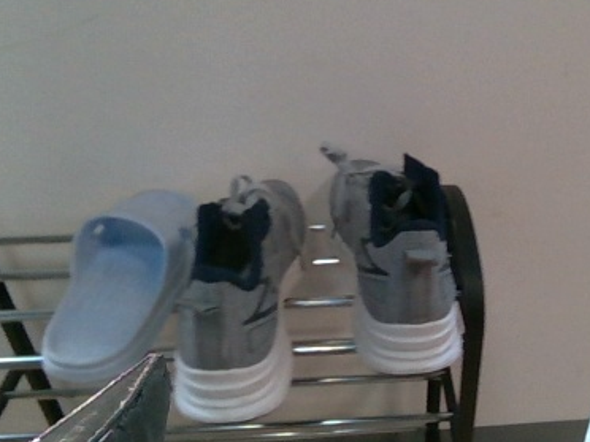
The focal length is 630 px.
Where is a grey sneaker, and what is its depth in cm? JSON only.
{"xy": [233, 349], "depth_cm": 45.7}
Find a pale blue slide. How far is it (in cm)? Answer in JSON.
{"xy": [132, 260], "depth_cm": 49.1}
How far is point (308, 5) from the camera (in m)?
0.565
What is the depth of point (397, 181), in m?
0.482
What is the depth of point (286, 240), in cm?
50.8
